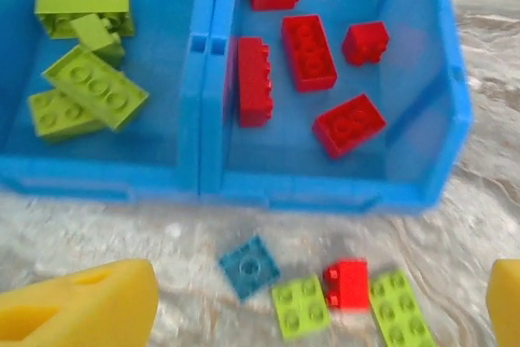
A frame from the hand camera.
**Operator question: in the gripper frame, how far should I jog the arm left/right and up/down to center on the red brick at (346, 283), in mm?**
17 millimeters right and 135 millimeters down

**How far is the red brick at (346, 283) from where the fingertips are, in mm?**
approximately 188 millimeters

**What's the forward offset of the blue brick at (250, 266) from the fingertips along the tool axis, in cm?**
approximately 13.8 centimeters

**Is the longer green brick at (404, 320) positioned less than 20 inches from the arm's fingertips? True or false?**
true

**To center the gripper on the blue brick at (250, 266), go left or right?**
left

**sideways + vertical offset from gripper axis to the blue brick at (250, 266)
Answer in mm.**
45 millimeters left and 130 millimeters down

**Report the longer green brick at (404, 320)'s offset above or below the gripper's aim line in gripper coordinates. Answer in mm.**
172 millimeters down

